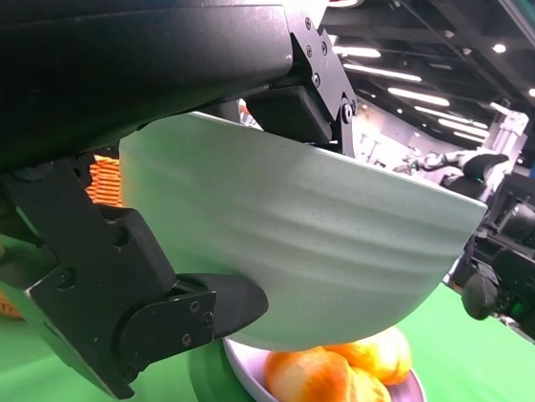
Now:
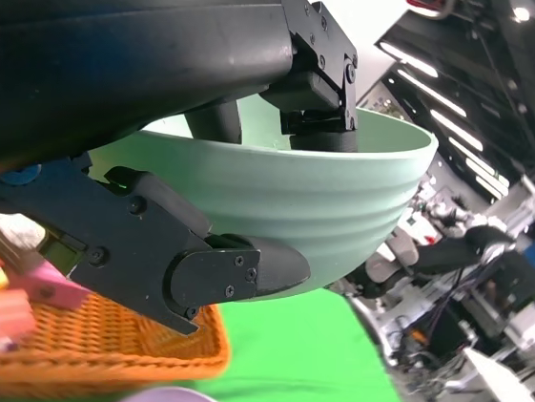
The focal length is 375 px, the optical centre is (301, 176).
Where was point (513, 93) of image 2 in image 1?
[453, 41]
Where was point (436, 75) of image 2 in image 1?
[379, 55]
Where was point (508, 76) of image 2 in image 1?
[443, 28]
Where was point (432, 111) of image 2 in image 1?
[389, 89]
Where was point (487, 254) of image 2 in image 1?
[490, 182]
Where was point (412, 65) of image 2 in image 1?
[353, 55]
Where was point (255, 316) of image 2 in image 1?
hidden
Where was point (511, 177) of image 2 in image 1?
[485, 118]
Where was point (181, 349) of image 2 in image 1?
hidden
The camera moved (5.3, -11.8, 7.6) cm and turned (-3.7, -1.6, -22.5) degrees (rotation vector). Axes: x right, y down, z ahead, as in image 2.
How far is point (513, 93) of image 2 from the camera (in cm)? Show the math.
Match in image 1: (453, 41)
Lens distortion: small
Corrected for the turn = (453, 41) rotated by (3.7, 1.6, 22.5) degrees = (515, 85)
Shift in y = 85 - 93 = -8 px, too small to triangulate
Depth by eye ≈ 508.2 cm
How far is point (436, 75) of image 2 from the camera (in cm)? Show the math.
Match in image 1: (379, 55)
Lens distortion: small
Corrected for the turn = (379, 55) rotated by (3.7, 1.6, 22.5) degrees = (438, 70)
Shift in y = 70 - 75 = -5 px, too small to triangulate
Depth by eye ≈ 615.4 cm
